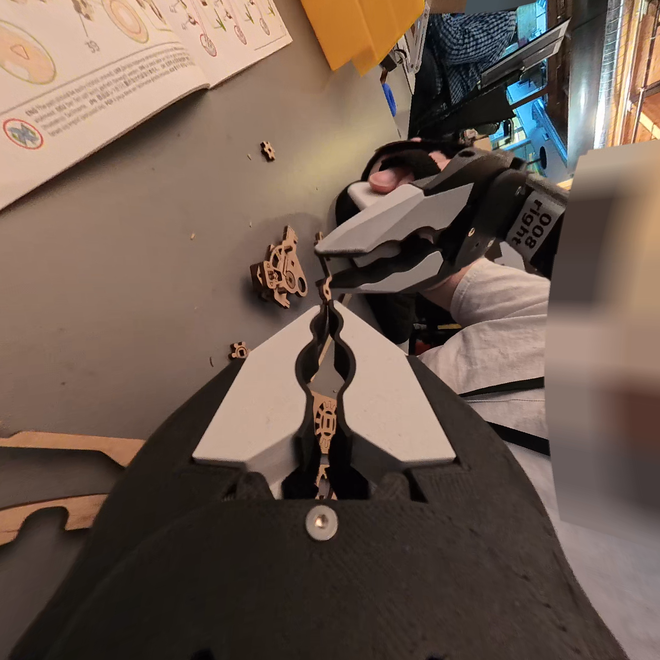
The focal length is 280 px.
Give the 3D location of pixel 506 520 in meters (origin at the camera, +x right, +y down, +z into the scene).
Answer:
(0.034, 0.037, 0.054)

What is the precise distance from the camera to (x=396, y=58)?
77.6cm

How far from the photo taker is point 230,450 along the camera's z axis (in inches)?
2.61

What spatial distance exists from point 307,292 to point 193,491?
0.141m

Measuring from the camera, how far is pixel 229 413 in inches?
2.98

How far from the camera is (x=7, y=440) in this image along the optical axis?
69mm

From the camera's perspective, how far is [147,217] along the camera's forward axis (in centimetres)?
11.4

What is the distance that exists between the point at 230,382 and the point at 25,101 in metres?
0.103

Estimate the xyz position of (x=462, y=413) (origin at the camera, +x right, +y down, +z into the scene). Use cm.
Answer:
(3.6, 2.3, 7.5)

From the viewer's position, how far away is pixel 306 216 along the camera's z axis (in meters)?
0.218

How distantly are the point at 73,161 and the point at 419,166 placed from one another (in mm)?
170

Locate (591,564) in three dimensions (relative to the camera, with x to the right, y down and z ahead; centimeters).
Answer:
(21.5, 19.3, 22.8)

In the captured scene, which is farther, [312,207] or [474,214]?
[312,207]

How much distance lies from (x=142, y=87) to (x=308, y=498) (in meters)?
0.207

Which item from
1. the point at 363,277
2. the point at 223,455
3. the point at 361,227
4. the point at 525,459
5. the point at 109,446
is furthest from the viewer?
the point at 525,459

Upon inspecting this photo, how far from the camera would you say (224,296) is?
0.140m

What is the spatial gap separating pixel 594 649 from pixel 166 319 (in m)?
0.138

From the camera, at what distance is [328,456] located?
18.1cm

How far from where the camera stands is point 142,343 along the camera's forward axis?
0.343 ft

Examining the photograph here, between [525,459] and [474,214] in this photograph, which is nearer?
[474,214]

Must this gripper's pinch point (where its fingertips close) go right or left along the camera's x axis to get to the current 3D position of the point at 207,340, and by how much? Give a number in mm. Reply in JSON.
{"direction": "left", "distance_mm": 56}

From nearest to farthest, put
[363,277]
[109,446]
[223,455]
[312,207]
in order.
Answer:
[223,455]
[109,446]
[363,277]
[312,207]

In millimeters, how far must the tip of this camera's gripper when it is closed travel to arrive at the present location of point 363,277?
35

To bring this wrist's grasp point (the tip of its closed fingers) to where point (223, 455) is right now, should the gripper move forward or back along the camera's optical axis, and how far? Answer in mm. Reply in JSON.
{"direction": "back", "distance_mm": 87}

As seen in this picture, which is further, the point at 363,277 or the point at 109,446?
the point at 363,277

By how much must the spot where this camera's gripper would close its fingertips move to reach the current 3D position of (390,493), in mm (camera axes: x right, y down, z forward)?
(13, 48, -95)

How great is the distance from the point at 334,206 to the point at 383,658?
0.908 ft
